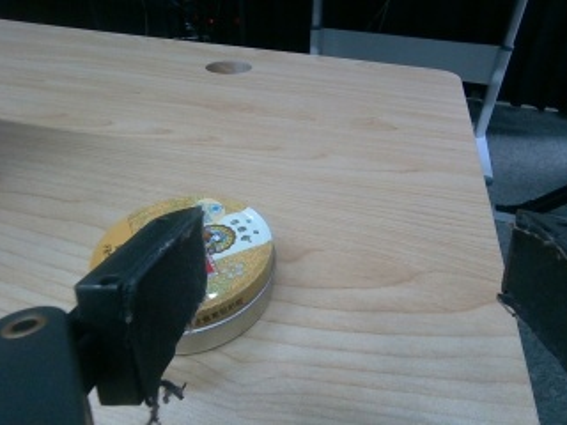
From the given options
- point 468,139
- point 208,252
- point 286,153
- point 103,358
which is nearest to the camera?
point 103,358

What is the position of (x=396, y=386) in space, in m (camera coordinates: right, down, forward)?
(0.039, 0.061, 0.131)

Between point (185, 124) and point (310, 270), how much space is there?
177 millimetres

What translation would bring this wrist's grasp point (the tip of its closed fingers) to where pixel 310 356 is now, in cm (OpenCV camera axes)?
(-0.8, 4.5, 3.0)

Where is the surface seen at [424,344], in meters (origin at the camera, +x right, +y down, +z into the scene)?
(0.054, 0.051, 0.144)

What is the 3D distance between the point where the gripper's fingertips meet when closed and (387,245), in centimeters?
8.6

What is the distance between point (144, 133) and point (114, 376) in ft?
0.813

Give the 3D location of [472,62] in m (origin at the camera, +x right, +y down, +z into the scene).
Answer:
(0.673, -0.534, 1.314)

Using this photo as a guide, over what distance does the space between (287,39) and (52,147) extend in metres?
1.866

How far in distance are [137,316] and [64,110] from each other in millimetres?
309

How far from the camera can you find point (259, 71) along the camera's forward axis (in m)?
0.407

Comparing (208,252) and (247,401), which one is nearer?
(247,401)

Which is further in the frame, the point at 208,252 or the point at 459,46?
the point at 459,46

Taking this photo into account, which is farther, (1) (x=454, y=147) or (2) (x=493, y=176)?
(2) (x=493, y=176)

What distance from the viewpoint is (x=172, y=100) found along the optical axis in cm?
34.1

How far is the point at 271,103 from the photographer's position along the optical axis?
337 mm

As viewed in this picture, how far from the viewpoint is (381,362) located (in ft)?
0.454

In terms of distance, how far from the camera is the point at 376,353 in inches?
5.57

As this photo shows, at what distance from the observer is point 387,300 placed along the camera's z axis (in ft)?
0.529

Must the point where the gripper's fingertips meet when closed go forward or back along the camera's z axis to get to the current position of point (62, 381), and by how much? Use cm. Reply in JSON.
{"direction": "back", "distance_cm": 6.0}

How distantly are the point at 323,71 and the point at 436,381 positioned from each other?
1.151 ft

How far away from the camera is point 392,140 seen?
0.282 meters

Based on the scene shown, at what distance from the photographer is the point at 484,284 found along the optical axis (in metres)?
0.168

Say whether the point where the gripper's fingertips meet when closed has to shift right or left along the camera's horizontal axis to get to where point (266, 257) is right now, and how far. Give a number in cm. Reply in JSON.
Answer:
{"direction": "left", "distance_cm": 2.5}

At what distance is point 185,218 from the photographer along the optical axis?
0.092 m

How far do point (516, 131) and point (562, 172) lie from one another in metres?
0.370

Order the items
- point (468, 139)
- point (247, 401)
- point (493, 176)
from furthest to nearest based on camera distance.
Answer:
point (493, 176)
point (468, 139)
point (247, 401)
